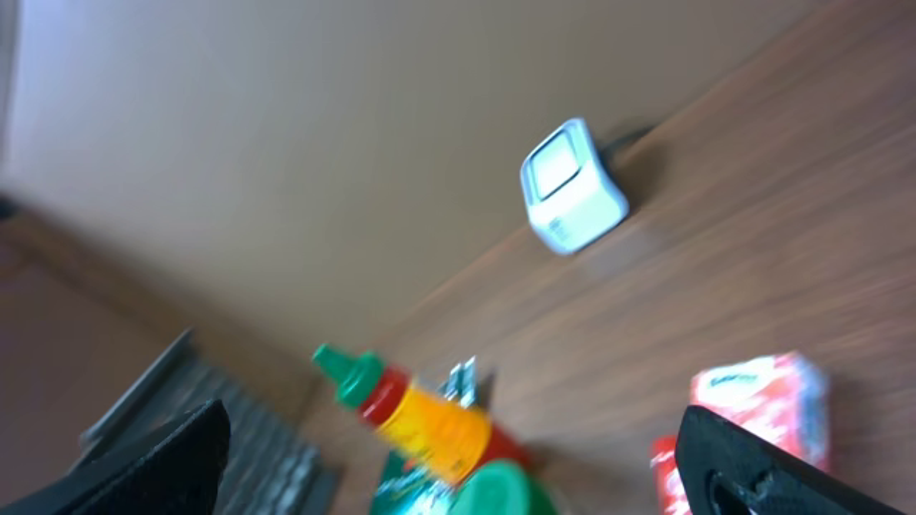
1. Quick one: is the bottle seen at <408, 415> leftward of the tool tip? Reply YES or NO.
YES
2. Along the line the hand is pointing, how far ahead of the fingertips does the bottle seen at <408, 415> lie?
175 mm
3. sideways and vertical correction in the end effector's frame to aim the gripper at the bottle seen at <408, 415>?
left: 32 mm; down: 164 mm
